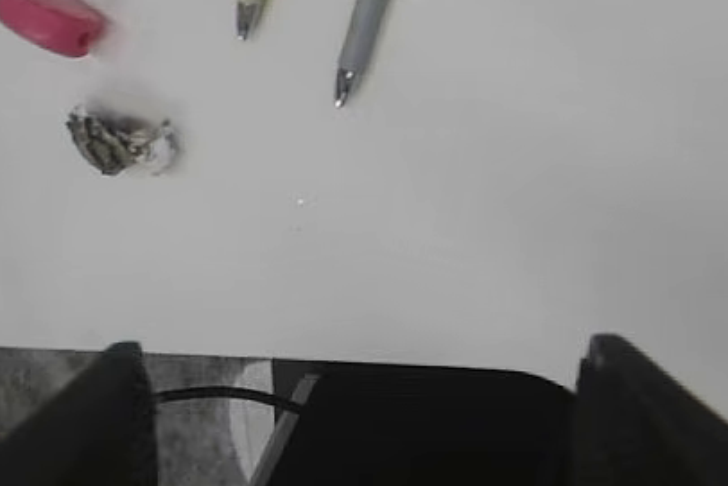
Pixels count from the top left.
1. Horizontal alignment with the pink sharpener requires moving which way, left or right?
left
